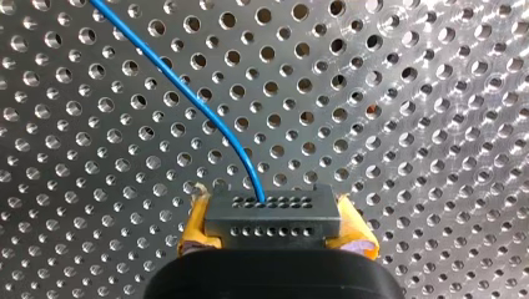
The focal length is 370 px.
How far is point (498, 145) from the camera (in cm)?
23.4
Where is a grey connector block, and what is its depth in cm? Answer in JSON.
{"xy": [288, 222], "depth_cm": 11.0}
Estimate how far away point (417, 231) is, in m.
0.263
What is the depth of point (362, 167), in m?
0.241
